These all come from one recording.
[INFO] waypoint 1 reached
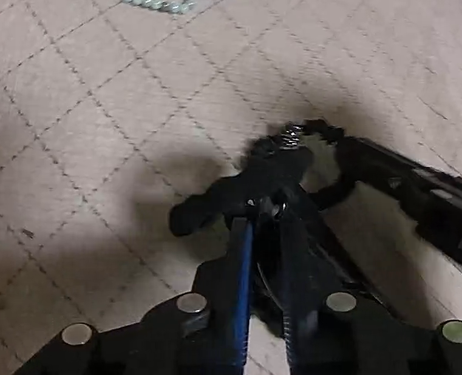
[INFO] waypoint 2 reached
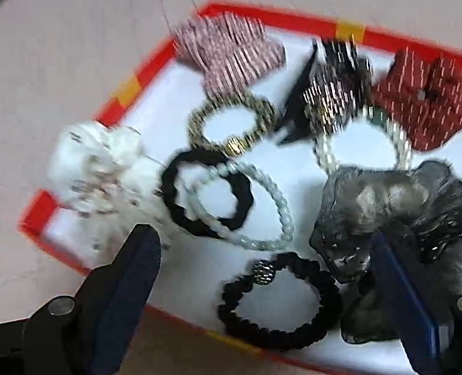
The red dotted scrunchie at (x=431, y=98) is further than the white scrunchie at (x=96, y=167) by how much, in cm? about 4.6 centimetres
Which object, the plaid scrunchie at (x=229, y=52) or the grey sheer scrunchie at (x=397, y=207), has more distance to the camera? the plaid scrunchie
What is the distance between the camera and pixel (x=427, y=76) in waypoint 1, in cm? about 28.3 centimetres
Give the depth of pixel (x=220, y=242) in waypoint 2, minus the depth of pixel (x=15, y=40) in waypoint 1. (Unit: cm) 5.9 centimetres
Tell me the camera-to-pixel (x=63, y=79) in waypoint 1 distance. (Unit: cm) about 15.8 centimetres
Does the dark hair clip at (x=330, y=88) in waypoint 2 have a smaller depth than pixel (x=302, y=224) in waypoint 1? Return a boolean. false
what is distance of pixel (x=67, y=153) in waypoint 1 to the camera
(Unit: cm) about 15.0 centimetres
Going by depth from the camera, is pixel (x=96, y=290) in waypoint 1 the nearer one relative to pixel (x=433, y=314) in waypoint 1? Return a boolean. true
